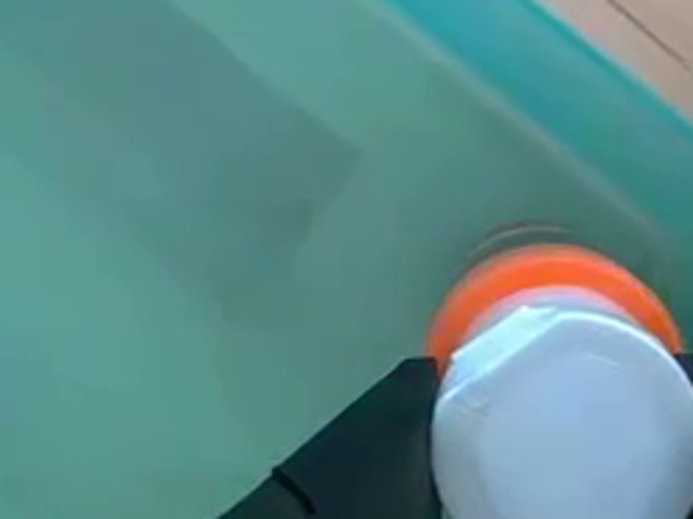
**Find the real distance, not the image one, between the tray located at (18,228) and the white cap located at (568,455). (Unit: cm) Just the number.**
14.5

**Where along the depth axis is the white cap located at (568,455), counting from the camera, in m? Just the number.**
0.087

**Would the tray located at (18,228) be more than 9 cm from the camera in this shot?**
Yes.

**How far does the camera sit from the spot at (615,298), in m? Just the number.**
0.102

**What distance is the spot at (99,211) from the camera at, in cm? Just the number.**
19.7

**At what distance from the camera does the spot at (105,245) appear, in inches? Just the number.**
7.8

